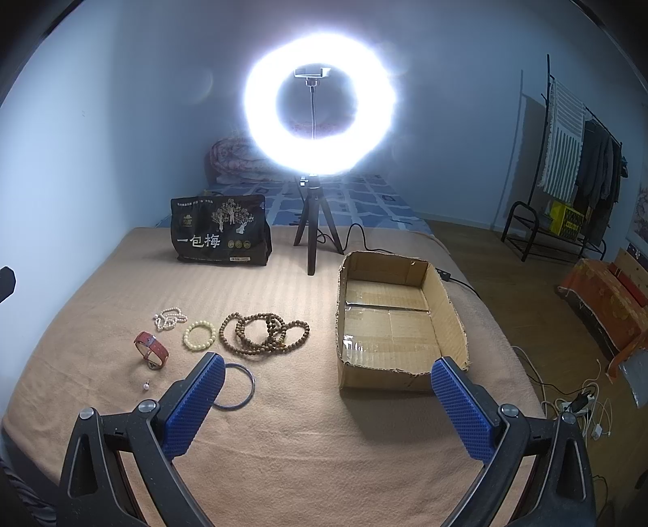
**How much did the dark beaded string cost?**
Can't tell from the photo.

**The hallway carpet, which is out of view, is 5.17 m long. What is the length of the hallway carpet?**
5.17 m

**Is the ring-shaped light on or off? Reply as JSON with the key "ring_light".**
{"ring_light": "on"}

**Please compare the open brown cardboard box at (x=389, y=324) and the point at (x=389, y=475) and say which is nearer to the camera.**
The point at (x=389, y=475)

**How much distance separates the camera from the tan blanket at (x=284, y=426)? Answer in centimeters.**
Approx. 25.4 cm

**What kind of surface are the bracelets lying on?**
They are lying on a soft-looking tan cloth cover.

